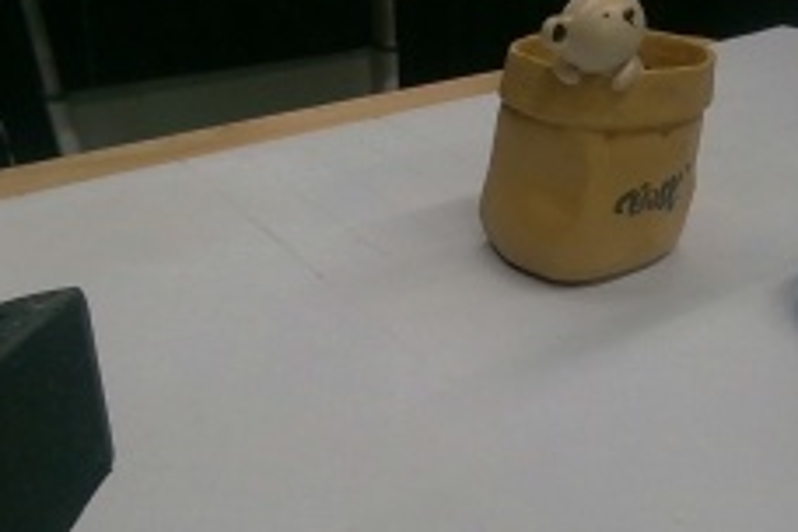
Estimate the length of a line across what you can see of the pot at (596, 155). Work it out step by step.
Physical size ≈ 7.4 cm
Edges: (498, 108), (697, 147)
Size in pixels = √((697 − 498)² + (147 − 108)²) = 203 px
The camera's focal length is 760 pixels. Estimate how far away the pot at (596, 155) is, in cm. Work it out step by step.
Depth = focal length × physical size / size in pixels = 760 × 7.4 / 203 = 27.7 cm
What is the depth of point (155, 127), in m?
1.642
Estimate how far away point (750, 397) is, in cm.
23.4
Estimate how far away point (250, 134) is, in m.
0.448
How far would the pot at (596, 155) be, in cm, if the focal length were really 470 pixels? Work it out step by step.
Depth = focal length × physical size / size in pixels = 470 × 7.4 / 203 = 17.1 cm
